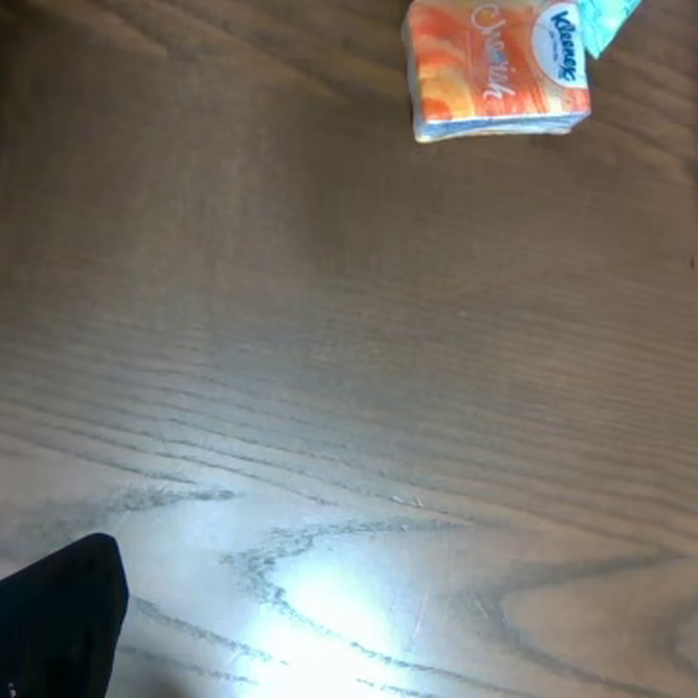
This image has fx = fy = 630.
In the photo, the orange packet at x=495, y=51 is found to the right of the gripper.
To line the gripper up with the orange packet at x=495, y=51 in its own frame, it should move 1 inch right and 3 inches up.
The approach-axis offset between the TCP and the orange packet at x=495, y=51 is 8 inches.
